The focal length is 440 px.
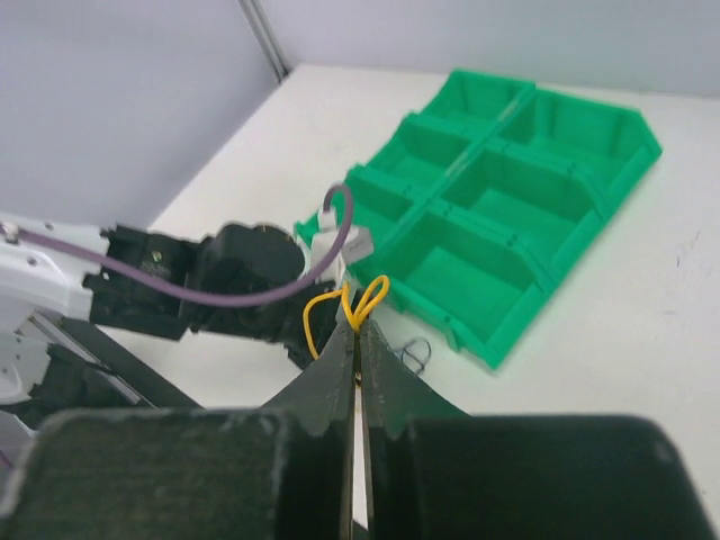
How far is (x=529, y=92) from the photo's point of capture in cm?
59.6

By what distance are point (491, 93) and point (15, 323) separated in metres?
0.879

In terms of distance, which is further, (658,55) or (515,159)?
(658,55)

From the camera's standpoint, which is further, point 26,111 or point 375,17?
point 375,17

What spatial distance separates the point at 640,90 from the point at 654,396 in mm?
470

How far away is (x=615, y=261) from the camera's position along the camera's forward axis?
514mm

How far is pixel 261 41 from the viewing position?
3.196 ft

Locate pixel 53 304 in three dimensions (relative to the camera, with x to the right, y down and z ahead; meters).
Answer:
(-0.235, 0.022, 0.331)

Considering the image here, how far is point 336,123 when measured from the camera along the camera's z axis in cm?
82.5

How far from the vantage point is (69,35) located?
0.696 m

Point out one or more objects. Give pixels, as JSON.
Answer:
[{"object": "yellow cable", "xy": [362, 302]}]

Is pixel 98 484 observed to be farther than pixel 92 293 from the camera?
No

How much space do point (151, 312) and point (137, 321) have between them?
0.015 metres

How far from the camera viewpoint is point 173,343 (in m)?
0.642

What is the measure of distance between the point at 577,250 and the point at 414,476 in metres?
0.528

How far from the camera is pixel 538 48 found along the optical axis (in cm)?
67.8

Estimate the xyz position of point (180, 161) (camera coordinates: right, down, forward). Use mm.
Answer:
(-382, -242, 921)

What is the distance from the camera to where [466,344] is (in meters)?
0.489
